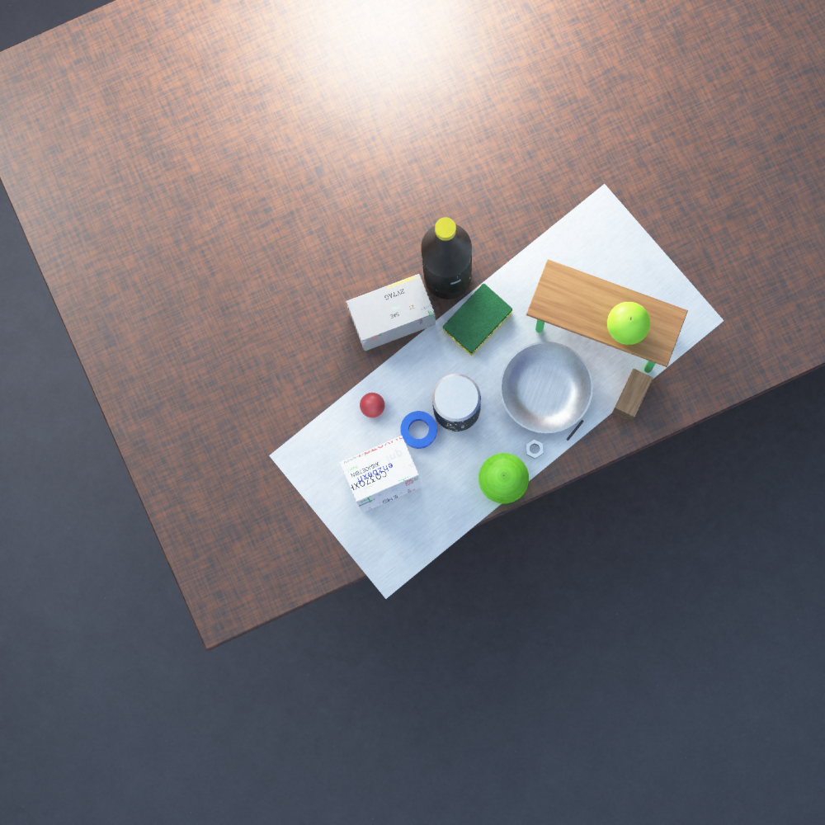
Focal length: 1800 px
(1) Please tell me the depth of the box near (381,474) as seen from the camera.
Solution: I'd say 2.66 m.
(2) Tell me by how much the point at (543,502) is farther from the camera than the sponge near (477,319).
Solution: 0.92 m behind.
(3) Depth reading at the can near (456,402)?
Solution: Looks like 2.72 m.
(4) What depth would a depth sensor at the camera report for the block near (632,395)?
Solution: Depth: 2.77 m.
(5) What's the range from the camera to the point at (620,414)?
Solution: 2.80 m, roughly.
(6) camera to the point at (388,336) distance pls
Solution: 2.81 m, roughly.
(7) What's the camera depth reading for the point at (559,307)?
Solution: Estimated at 2.74 m.
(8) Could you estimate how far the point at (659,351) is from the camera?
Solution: Roughly 2.72 m from the viewpoint.
